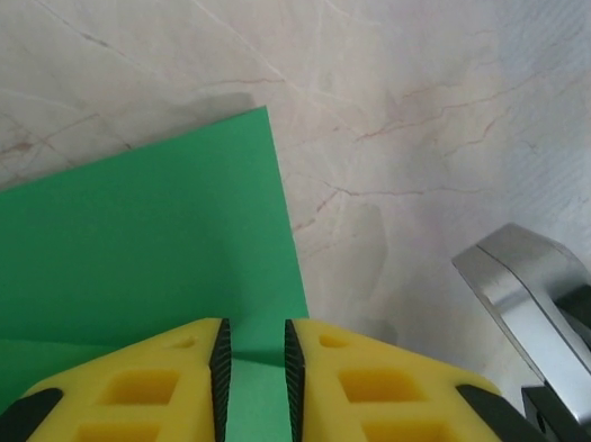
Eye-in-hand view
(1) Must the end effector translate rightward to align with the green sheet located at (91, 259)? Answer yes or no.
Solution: no
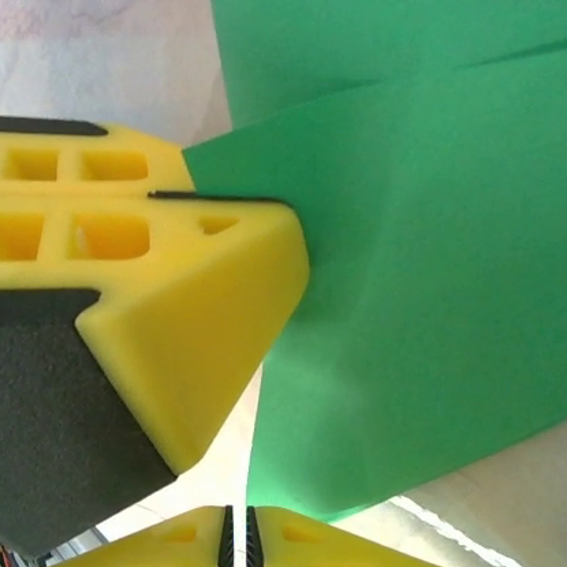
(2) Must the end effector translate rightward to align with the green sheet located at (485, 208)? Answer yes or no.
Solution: yes
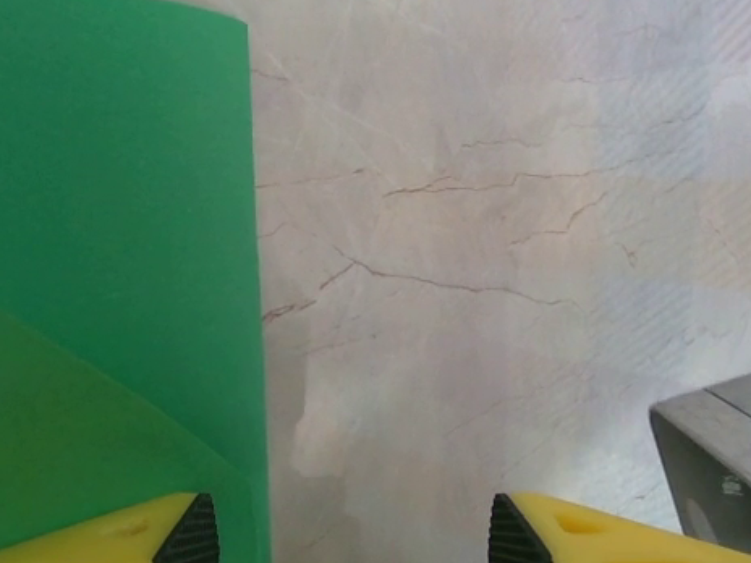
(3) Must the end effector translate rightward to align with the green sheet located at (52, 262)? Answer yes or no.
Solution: no
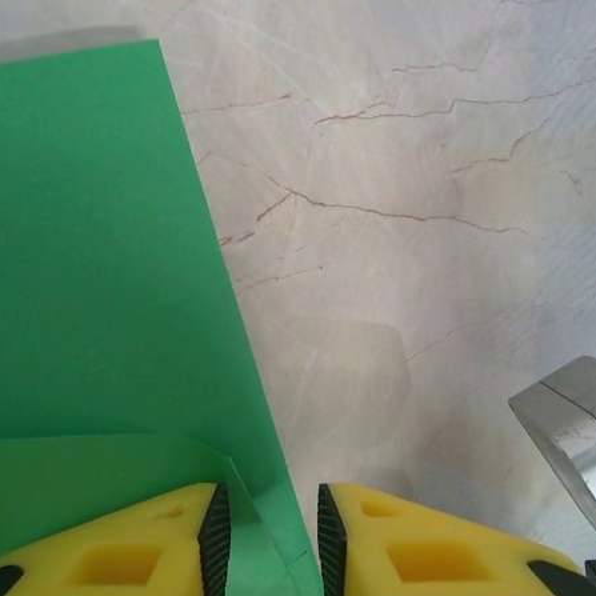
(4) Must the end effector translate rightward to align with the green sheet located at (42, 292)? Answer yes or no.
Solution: no
